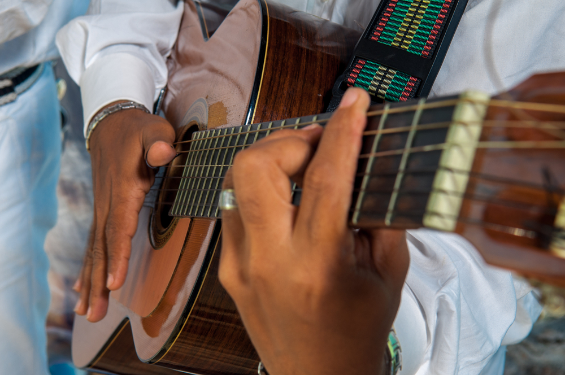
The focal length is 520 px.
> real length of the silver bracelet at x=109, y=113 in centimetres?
7.0
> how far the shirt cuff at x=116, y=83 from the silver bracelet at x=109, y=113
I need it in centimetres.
3.7
